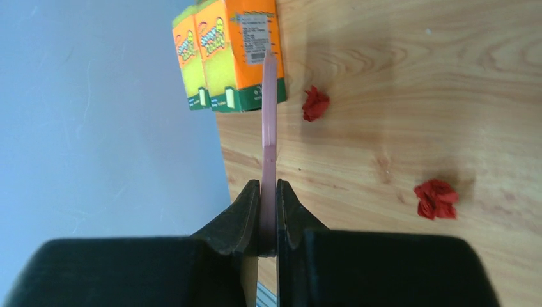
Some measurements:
Looking at the spot at [532, 118] and the spot at [218, 153], what sits nearer the lens is the spot at [532, 118].
As the crow flies, the spot at [218, 153] to the spot at [364, 46] is 15.2 in.
The spot at [484, 52] is at a depth of 6.8 in.
